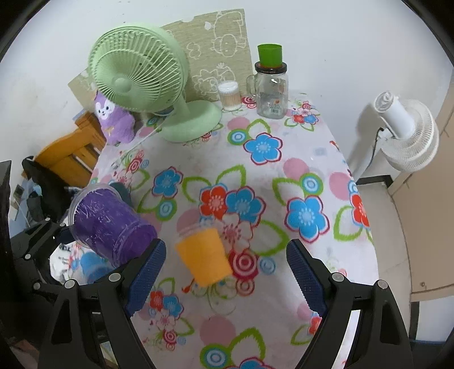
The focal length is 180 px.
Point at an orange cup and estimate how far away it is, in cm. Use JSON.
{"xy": [203, 260], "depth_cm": 21.8}
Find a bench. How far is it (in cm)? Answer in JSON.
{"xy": [284, 176], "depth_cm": 32.0}
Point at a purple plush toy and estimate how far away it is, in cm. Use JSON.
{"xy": [113, 119], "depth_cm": 41.2}
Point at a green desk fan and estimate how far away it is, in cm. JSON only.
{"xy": [159, 85], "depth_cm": 24.4}
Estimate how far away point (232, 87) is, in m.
0.394
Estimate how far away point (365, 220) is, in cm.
24.4
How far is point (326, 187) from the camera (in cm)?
29.2
